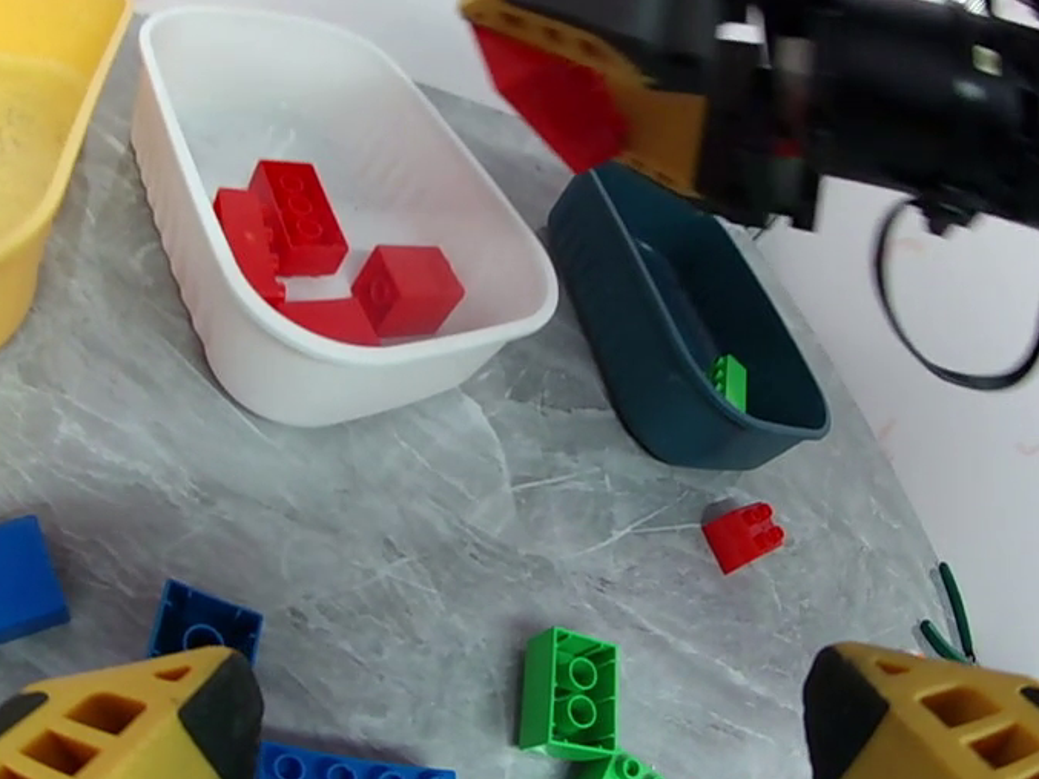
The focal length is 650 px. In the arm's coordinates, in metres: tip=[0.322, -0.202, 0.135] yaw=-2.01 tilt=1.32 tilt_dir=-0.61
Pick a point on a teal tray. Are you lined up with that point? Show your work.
Teal tray: at (629, 305)
Going straight down, the gripper lands at: (331, 762)
Error right in the picture ≈ 0.118 m
Error up in the picture ≈ 0.257 m
Picture right, in the arm's axes = (cos(yaw), sin(yaw)) = (cos(-2.01), sin(-2.01)) = (-0.425, -0.905)
Picture up, in the arm's axes = (-sin(yaw), cos(yaw)) = (0.905, -0.425)
Move = error right × picture right + error up × picture up = 0.118 × (-0.425, -0.905) + 0.257 × (0.905, -0.425) = (0.182, -0.216) m
New position = tip + move = (0.322, -0.202) + (0.182, -0.216) = (0.504, -0.418) m
Length of the move = √(0.182² + (-0.216)²) = 0.282 m
Lined up (within 0.02 m)? 0.282 ≥ 0.02, so no
